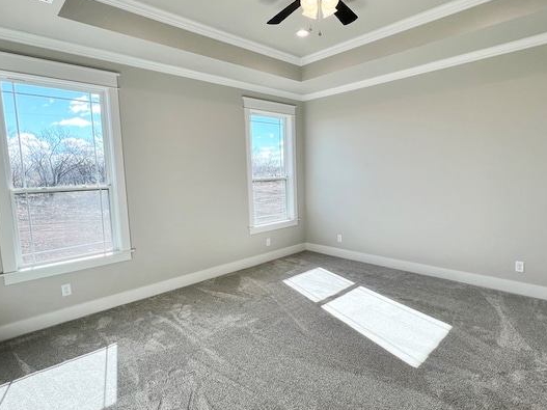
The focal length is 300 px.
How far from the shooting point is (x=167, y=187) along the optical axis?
3.75 meters

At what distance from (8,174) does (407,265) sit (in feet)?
14.8

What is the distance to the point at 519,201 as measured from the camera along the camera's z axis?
312 cm

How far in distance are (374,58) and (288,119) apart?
72.9 inches

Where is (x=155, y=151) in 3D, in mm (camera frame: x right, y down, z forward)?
(-1362, -629, 3618)

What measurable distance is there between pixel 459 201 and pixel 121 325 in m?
3.96

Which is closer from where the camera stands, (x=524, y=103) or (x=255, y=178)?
(x=524, y=103)

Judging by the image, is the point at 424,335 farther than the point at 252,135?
No

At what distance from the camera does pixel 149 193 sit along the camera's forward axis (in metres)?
3.62

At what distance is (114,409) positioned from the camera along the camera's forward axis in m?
1.96

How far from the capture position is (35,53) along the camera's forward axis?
114 inches

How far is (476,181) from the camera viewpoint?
3403 millimetres

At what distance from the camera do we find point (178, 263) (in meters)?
3.89

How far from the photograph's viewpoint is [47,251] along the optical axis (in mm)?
3073

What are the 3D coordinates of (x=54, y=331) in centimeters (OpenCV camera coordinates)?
(-203, 118, 297)

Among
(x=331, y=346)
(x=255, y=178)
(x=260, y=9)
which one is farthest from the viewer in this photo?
(x=255, y=178)

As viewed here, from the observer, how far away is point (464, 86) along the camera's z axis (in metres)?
3.40

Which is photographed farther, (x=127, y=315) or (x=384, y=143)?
(x=384, y=143)

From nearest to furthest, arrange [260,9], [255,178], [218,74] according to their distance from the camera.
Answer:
1. [260,9]
2. [218,74]
3. [255,178]

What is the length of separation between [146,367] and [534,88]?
440 cm

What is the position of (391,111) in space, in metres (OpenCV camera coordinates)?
(1.64, -1.29, 4.07)

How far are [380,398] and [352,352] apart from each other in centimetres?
51

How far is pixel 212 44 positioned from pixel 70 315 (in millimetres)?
3180
